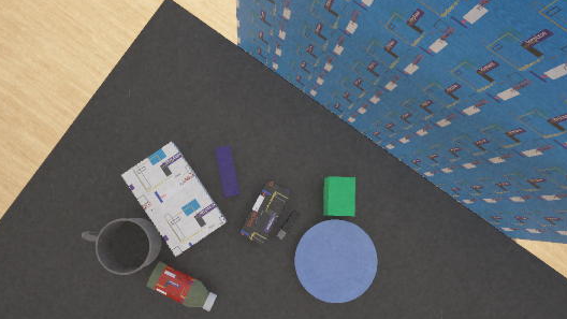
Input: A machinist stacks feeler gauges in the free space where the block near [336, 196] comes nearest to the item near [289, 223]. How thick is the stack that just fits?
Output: ~4.3cm
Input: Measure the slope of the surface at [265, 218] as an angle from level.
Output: ~0 degrees
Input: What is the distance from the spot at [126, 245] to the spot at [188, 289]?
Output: ~14.2cm
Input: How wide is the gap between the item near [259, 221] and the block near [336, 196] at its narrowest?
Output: ~6.2cm
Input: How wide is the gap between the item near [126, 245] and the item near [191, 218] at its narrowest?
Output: ~1.0cm
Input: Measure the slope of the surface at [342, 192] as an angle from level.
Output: ~0 degrees
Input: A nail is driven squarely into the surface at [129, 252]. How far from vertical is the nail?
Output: ~0 degrees
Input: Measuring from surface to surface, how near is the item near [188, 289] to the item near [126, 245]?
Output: ~1.0cm
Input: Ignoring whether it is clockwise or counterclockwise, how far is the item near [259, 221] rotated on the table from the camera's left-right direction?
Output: ~62 degrees
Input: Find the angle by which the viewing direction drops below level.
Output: ~83 degrees
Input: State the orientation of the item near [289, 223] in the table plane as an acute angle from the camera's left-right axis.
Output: ~54 degrees
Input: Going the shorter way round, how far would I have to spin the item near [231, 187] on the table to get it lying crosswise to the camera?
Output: ~78 degrees
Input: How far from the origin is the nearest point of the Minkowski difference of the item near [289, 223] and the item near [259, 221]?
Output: ~1.5cm
